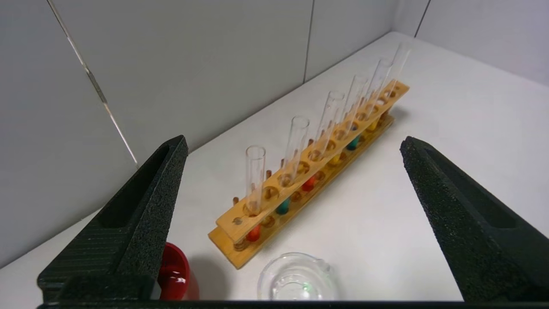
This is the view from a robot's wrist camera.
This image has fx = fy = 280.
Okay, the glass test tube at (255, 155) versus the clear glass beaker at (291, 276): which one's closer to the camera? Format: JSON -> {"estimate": "glass test tube"}
